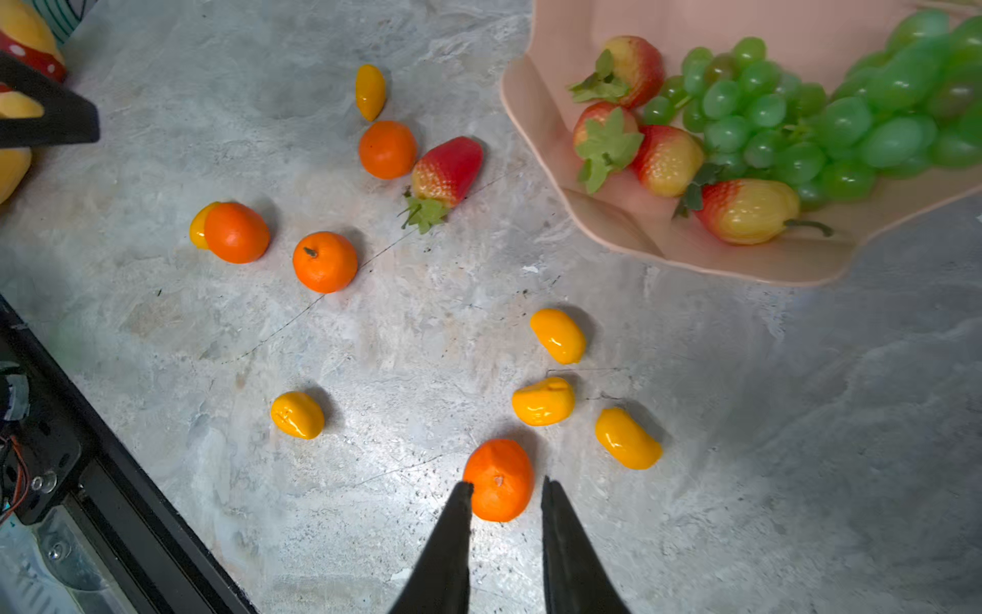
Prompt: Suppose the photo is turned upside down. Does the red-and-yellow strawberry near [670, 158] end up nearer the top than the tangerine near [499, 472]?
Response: No

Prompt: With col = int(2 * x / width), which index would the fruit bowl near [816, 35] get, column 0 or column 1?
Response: Column 1

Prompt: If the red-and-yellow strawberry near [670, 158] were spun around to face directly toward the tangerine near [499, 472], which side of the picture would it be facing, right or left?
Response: Left

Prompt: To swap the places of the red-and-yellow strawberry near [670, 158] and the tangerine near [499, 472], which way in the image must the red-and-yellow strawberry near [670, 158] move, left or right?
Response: Left

